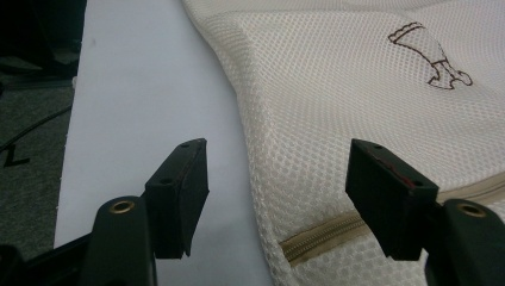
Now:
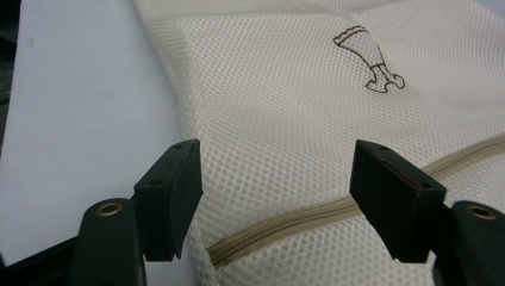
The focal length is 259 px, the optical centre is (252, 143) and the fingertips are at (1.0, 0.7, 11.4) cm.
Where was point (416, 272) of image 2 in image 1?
out of view
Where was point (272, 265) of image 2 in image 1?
[359, 264]
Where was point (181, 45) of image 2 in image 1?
[239, 40]
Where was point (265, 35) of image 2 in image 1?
[319, 31]
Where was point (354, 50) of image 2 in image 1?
[412, 47]
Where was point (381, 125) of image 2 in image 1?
[454, 122]
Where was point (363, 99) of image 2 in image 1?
[428, 96]
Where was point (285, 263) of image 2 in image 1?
[373, 263]
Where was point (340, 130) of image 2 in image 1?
[407, 125]
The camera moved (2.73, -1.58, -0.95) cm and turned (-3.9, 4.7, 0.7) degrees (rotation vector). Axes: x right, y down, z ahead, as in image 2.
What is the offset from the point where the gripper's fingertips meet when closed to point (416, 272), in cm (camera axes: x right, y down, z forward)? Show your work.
In image 1: out of view, so can't triangulate
Depth by eye ≈ 12.1 cm
Right of the camera = (x - centre x) · depth / focal length = (416 - 252) · 12.1 / 259 = 7.7 cm
Down from the camera = (y - centre y) · depth / focal length = (272 - 143) · 12.1 / 259 = 6.0 cm
Offset = (right, down, depth) - fingertips = (7.7, 6.0, 12.1) - (1.0, 0.7, 11.4) = (6.7, 5.3, 0.7) cm
Between the fingers? no
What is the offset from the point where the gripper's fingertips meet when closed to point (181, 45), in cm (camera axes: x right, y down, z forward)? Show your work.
In image 1: (239, 40)
Lens distortion: small
Corrected for the turn = (239, 40) rotated by (3.9, -4.7, -0.7) degrees = (215, 18)
Parallax in x = 215 - 181 = 34 px
Pixels from centre = 215 - 252 = -37 px
Depth = (focal length · move right - pixels from centre · move ahead) / parallax = (259 · 2.73 - (-37) · (-0.95)) / 34 = (707.07 - 35.15) / 34 = 671.92 / 34 = 19.8 cm
Right of the camera = (x - centre x) · depth / focal length = (181 - 252) · 19.8 / 259 = -5.4 cm
Down from the camera = (y - centre y) · depth / focal length = (45 - 143) · 19.8 / 259 = -7.5 cm
Offset = (right, down, depth) - fingertips = (-5.4, -7.5, 19.8) - (1.0, 0.7, 11.4) = (-6.4, -8.2, 8.4) cm
Between the fingers? no
